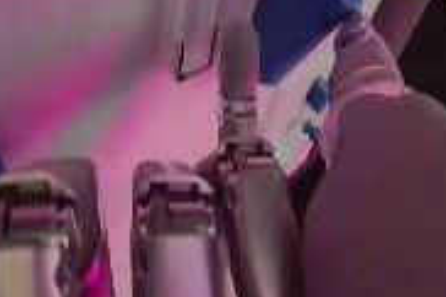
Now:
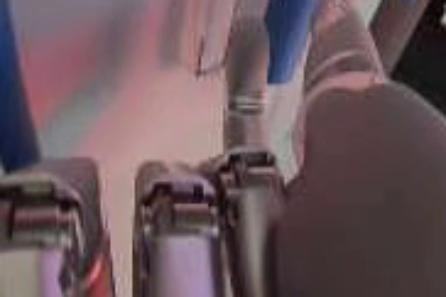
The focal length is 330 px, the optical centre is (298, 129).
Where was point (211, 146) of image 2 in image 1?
[204, 148]
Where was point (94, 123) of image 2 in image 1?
[72, 135]
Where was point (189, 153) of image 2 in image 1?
[183, 154]
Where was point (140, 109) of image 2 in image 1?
[123, 116]
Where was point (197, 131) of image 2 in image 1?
[183, 137]
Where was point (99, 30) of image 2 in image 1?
[69, 39]
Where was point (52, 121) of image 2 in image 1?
[26, 137]
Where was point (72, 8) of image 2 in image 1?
[37, 19]
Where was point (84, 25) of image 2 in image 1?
[52, 36]
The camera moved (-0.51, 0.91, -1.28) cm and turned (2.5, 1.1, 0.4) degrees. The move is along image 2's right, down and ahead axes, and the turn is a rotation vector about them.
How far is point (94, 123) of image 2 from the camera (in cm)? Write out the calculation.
Same point in image 1: (72, 135)
Lens distortion: too large to triangulate
Depth by eye ≈ 12.2 cm
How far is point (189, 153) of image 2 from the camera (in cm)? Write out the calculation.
Same point in image 1: (183, 154)
Lens distortion: small
Corrected for the turn = (183, 154) rotated by (-2.5, -1.1, -0.4) degrees = (176, 170)
Disparity in y = 170 − 153 = 17 px
Pixels from centre = 170 − 129 = 41 px
Depth = (focal length × move down − pixels from centre × move ahead) ÷ disparity = (330 × 0.91 − 41 × (-1.28)) ÷ 17 = (300.3 − (-52.48)) ÷ 17 = 352.78 ÷ 17 = 20.8 cm
